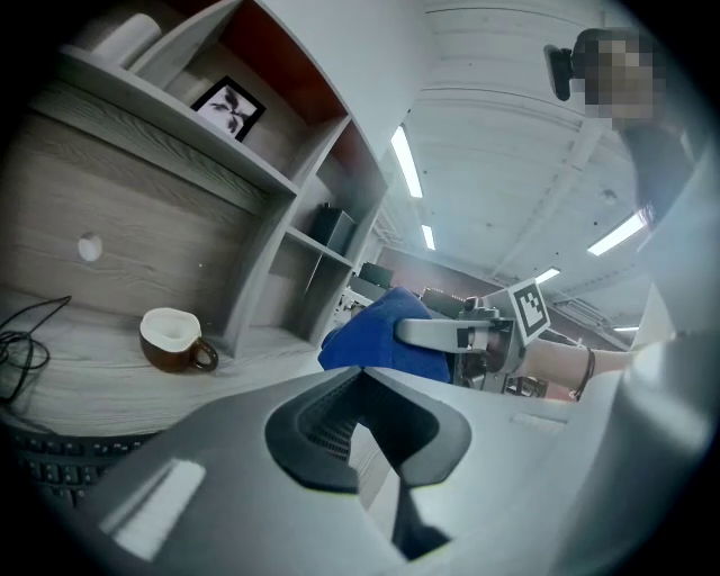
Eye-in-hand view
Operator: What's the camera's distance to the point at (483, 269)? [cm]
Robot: 424 cm
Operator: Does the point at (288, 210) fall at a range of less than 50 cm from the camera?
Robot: Yep
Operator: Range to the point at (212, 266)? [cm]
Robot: 30 cm
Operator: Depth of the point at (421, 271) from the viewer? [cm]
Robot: 506 cm
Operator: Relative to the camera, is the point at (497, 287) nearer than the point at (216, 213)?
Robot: Nope
